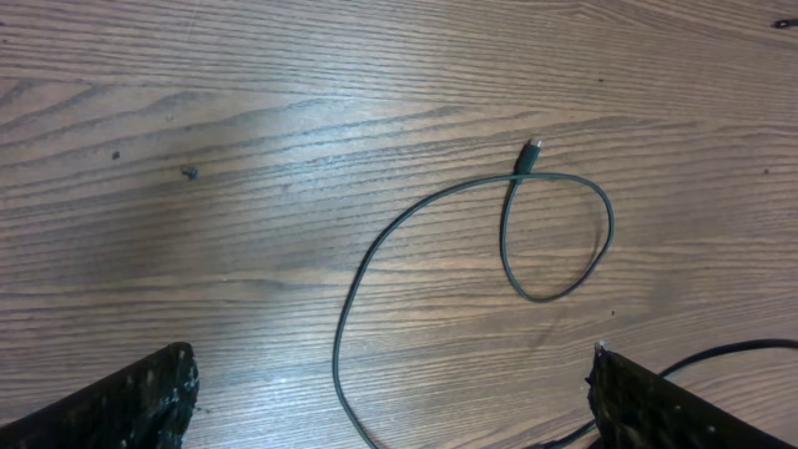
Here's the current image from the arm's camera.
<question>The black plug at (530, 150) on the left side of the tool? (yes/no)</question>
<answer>No.</answer>
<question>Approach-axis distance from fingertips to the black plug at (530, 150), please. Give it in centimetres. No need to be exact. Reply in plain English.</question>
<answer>Along the tool axis, the black plug at (530, 150) sits beyond the tool tip by 26 centimetres.</answer>
